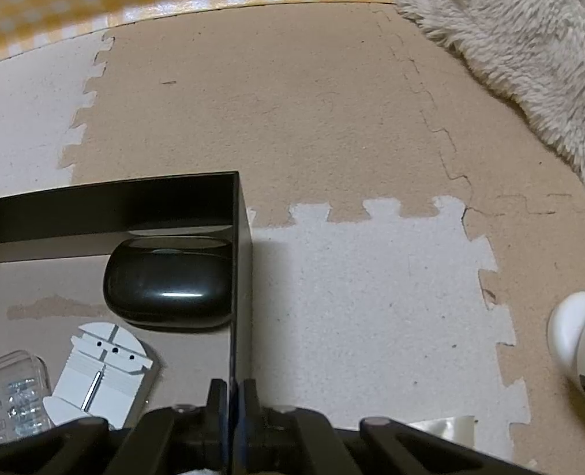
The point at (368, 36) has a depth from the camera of 382 mm.
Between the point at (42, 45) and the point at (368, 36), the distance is 368 mm.
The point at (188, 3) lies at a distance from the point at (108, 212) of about 313 mm.
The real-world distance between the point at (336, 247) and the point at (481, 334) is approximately 102 mm.
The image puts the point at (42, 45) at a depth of 414 mm.
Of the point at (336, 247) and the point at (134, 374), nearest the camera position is the point at (134, 374).
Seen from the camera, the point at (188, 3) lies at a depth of 414 mm.
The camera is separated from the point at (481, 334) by 228 mm.
